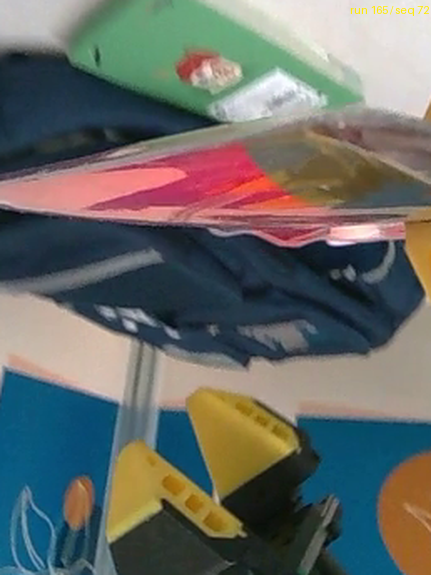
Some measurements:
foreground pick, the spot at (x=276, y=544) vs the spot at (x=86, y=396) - The spot at (x=276, y=544).
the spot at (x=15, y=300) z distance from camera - 760 millimetres.
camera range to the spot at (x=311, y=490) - 852 millimetres.
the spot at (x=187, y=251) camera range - 419 millimetres.
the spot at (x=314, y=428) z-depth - 872 millimetres.
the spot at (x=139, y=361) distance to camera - 983 millimetres.
